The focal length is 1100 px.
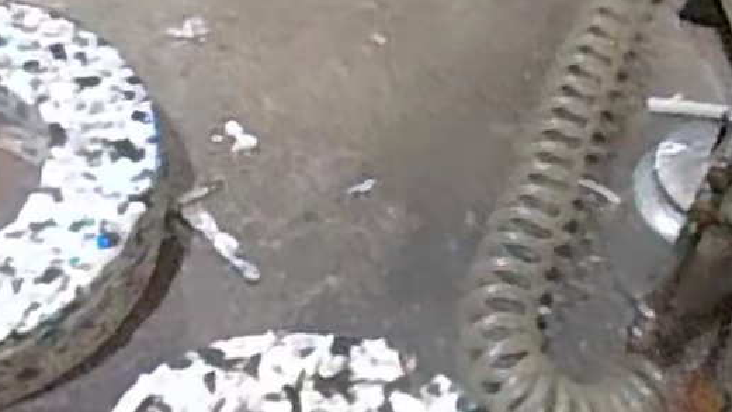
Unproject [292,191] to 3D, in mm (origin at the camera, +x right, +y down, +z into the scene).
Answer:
(-59, -12, 894)

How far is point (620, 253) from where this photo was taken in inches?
34.14

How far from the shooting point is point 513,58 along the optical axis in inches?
39.36

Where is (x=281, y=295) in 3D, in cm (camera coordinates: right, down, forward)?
(-6.3, 6.7, 83.3)

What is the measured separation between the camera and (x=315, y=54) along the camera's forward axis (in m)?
0.983

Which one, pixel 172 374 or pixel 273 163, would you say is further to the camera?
pixel 273 163

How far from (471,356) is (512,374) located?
0.099 ft

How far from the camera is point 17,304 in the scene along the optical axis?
70.3 centimetres

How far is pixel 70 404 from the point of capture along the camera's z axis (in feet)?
2.547

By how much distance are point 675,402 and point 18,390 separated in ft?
1.442

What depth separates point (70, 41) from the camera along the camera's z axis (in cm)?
83.0

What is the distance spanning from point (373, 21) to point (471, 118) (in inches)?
5.75

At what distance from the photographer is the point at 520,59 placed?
3.257 ft

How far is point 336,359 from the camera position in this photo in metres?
0.755

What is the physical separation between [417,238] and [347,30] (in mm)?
238

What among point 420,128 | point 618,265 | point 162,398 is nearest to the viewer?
point 162,398

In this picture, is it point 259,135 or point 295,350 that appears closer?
point 295,350

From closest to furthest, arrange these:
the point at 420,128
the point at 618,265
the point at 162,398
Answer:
the point at 162,398
the point at 618,265
the point at 420,128

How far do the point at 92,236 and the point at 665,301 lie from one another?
38.4cm

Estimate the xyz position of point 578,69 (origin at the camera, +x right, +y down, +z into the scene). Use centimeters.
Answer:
(18.3, -11.8, 94.4)

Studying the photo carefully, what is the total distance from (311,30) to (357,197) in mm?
190

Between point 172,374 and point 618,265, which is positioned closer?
point 172,374

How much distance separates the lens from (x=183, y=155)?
0.889m
